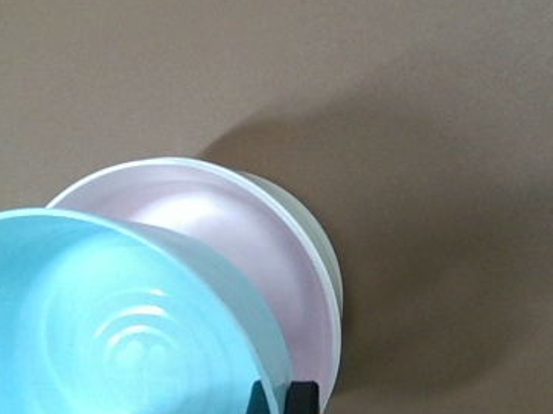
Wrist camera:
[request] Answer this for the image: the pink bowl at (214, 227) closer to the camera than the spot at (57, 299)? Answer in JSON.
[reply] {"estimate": false}
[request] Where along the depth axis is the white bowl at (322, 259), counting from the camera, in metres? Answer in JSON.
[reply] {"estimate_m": 0.219}
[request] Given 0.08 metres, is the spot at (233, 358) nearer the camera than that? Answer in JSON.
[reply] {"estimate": false}
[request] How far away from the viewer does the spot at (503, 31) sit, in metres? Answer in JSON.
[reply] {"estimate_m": 0.198}
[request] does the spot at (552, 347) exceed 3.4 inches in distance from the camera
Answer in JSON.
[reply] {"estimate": true}
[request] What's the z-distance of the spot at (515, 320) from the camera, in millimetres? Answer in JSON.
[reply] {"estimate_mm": 213}
